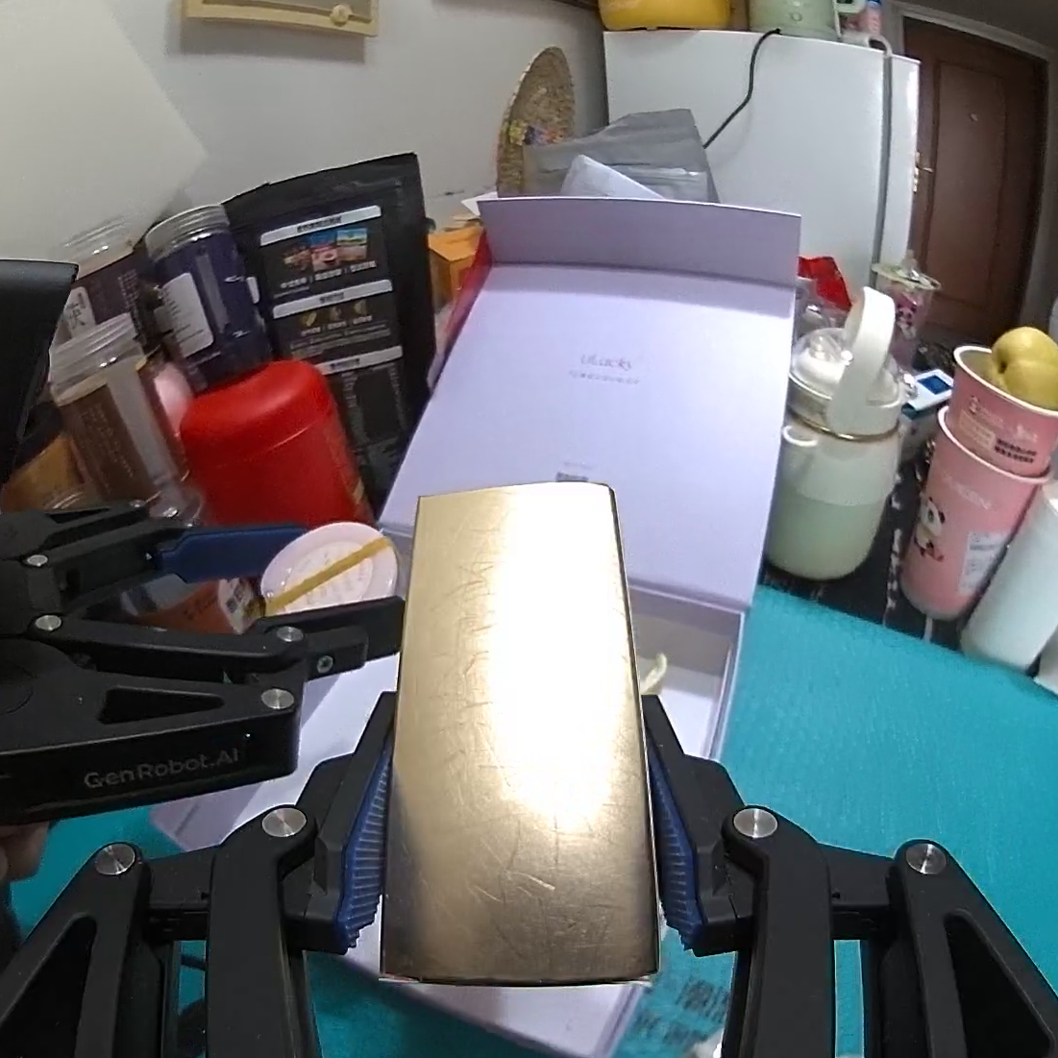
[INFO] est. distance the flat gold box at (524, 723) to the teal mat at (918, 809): 10.7 inches
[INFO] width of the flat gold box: 1.7 inches
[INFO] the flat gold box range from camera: 3.9 inches
